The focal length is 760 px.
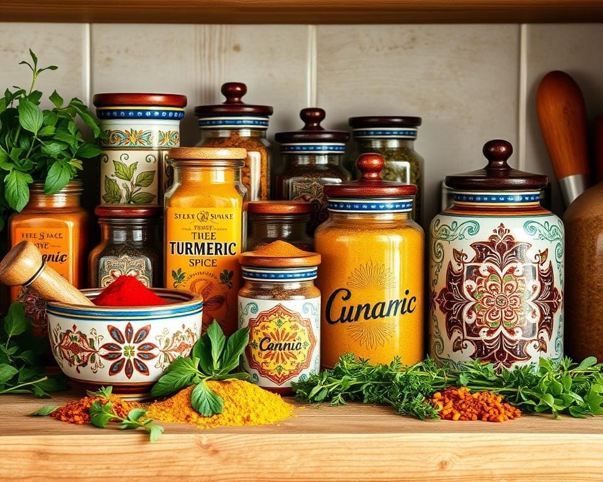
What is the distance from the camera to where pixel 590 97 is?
47.1 inches

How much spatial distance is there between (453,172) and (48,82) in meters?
0.65

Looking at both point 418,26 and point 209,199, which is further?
point 418,26

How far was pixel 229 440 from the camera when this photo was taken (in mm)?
763

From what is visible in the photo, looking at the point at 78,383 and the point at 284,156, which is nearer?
the point at 78,383

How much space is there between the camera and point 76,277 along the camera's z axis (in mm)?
1026

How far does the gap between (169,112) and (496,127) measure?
0.51 metres

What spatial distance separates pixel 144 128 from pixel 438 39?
1.59 ft

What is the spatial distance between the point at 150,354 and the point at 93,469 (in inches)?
5.7

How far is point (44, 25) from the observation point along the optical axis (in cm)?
118

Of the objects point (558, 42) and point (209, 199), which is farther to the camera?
point (558, 42)

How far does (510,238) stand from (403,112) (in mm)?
355

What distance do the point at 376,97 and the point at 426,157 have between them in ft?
0.41

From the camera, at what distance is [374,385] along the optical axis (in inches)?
35.3

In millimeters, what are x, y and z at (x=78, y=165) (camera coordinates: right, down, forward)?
(-299, -102, 1018)

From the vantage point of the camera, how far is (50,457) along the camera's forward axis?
2.48 ft

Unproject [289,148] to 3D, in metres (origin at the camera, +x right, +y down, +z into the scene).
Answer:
(-0.02, -0.13, 1.10)

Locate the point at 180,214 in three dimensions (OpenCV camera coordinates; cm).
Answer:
(-15, -3, 96)

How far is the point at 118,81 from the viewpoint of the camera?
119 centimetres

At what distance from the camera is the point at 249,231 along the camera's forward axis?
105cm

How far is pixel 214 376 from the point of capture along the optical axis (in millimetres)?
866
